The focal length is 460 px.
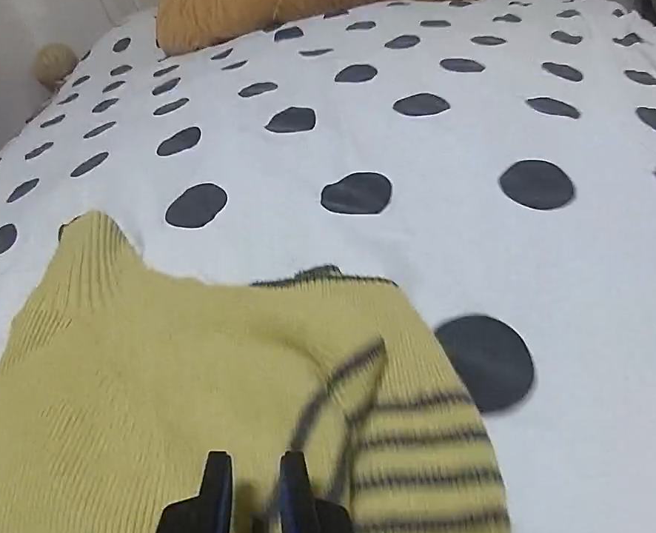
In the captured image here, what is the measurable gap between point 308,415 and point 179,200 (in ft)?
0.990

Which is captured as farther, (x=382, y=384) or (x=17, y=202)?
(x=17, y=202)

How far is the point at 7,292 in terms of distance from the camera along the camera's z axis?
0.366m

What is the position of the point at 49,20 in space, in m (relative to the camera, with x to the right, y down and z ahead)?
(-1.097, -1.120, 1.475)

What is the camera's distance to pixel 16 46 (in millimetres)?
1443

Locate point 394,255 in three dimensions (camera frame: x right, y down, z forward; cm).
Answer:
(4.3, -0.8, 29.3)

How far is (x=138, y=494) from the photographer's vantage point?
143 mm

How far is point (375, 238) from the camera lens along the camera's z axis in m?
0.309

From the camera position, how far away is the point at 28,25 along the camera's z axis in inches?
57.24

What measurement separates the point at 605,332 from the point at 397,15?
0.807 metres

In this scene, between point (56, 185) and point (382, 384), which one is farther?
point (56, 185)

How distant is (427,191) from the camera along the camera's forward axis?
0.337m

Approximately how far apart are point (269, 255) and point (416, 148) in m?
0.167

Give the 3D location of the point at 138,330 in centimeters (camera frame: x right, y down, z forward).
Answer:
(-9.8, 3.2, 22.1)

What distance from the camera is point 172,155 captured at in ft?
1.612

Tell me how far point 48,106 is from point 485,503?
4.043 ft

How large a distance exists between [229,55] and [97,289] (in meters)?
0.701

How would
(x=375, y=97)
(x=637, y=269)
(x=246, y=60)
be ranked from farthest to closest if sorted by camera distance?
(x=246, y=60) → (x=375, y=97) → (x=637, y=269)

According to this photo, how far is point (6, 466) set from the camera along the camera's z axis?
151 millimetres

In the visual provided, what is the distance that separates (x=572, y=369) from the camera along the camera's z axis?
20.9 centimetres

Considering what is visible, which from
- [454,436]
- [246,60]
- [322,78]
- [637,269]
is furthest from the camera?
[246,60]

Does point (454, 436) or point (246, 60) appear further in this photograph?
point (246, 60)

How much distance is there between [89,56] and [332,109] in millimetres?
1052
